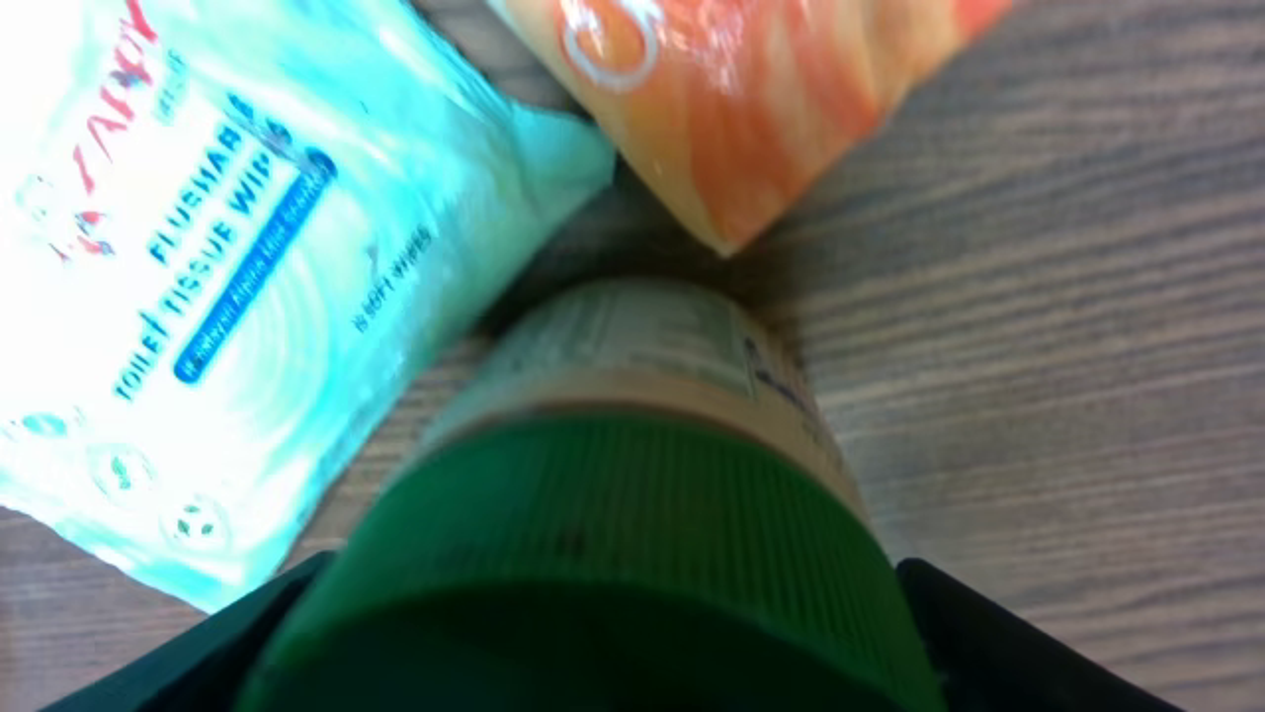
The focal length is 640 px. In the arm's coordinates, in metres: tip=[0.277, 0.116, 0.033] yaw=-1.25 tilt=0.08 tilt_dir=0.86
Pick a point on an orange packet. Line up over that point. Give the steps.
Orange packet: at (752, 82)
Spot straight below the gripper: (636, 448)
Gap right in the image ≈ 0.016 m
Gap up in the image ≈ 0.070 m
Image right, in the arm's axes = (cos(yaw), sin(yaw)) = (cos(-1.25), sin(-1.25)) = (0.315, -0.949)
Image up, in the arm's axes = (-sin(yaw), cos(yaw)) = (0.949, 0.315)
Move = gap right · image right + gap up · image up = 0.016 · (0.315, -0.949) + 0.070 · (0.949, 0.315) = (0.071, 0.007) m
New position = tip + move = (0.277, 0.116) + (0.071, 0.007) = (0.348, 0.123) m
Length of the move = √(0.071² + 0.007²) = 0.071 m
Lined up to begin with (within 0.02 m)? 0.071 ≥ 0.02, so no
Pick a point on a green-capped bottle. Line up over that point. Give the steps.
Green-capped bottle: at (595, 576)
Spot straight below the gripper: (636, 448)
Gap right in the image ≈ -0.001 m
Gap up in the image ≈ 0.029 m (measured in the arm's xy plane; from this camera angle, the point appears below the landing spot)
Image right, in the arm's axes = (cos(yaw), sin(yaw)) = (cos(-1.25), sin(-1.25)) = (0.315, -0.949)
Image up, in the arm's axes = (-sin(yaw), cos(yaw)) = (0.949, 0.315)
Move = gap right · image right + gap up · image up = -0.001 · (0.315, -0.949) + 0.029 · (0.949, 0.315) = (0.027, 0.010) m
New position = tip + move = (0.277, 0.116) + (0.027, 0.010) = (0.304, 0.126) m
Length of the move = √(0.027² + 0.010²) = 0.029 m
Lined up to begin with (within 0.02 m)? 0.029 ≥ 0.02, so no
